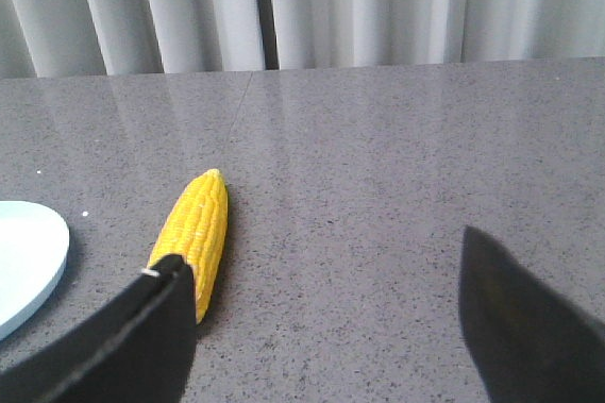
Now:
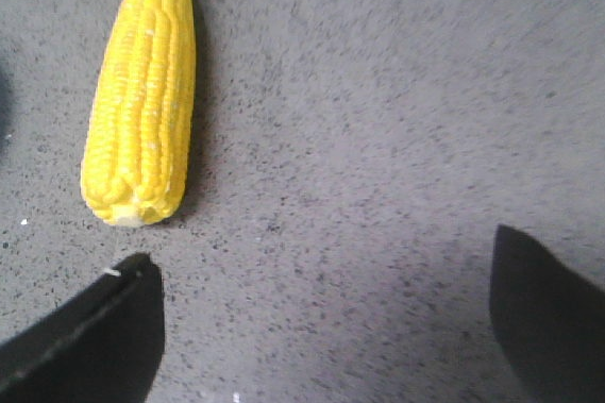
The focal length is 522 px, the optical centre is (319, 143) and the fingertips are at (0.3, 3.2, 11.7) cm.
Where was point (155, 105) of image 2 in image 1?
[199, 245]
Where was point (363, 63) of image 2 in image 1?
[342, 242]
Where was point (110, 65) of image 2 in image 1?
[171, 222]
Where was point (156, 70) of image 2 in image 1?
[203, 226]
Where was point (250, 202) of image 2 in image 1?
[252, 327]
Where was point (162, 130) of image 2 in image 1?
[201, 260]
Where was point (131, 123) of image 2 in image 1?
[182, 252]
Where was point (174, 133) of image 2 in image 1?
[208, 266]
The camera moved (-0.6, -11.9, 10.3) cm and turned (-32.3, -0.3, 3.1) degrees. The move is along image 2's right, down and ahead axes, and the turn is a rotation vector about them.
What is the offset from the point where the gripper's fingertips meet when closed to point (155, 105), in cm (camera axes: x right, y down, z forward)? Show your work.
In image 1: (199, 245)
Lens distortion: small
Corrected for the turn = (199, 245) rotated by (32.3, 0.3, -3.1) degrees = (194, -53)
Shift in y = -53 - 105 = -158 px
Pixels from centre = -53 - 143 = -196 px
Depth = (focal length * move down - pixels from centre * move ahead) / shift = (522 * (-11.9) - (-196) * 10.3) / (-158) = (-6211.8 - (-2018.8)) / (-158) = -4193 / (-158) = 26.5 cm
Right of the camera = (x - centre x) * depth / focal length = (155 - 319) * 26.5 / 522 = -8.3 cm
Down from the camera = (y - centre y) * depth / focal length = (105 - 143) * 26.5 / 522 = -1.9 cm
Offset = (right, down, depth) - fingertips = (-8.3, -1.9, 26.5) - (0.3, 3.2, 11.7) = (-8.6, -5.1, 14.8) cm
If I closed now, would that point be between the fingertips? no
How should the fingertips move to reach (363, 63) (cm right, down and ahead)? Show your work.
In image 1: (342, 242)
Lens distortion: small
Corrected for the turn = (342, 242) rotated by (32.3, 0.3, -3.1) degrees = (343, -65)
Shift in y = -65 - 63 = -128 px
Pixels from centre = -65 - 143 = -208 px
Depth = (focal length * move down - pixels from centre * move ahead) / shift = (522 * (-11.9) - (-208) * 10.3) / (-128) = (-6211.8 - (-2142.4)) / (-128) = -4069.4 / (-128) = 31.8 cm
Right of the camera = (x - centre x) * depth / focal length = (363 - 319) * 31.8 / 522 = 2.7 cm
Down from the camera = (y - centre y) * depth / focal length = (63 - 143) * 31.8 / 522 = -4.9 cm
Offset = (right, down, depth) - fingertips = (2.7, -4.9, 31.8) - (0.3, 3.2, 11.7) = (2.4, -8.1, 20.1) cm
If I closed now, would that point be between the fingertips? no
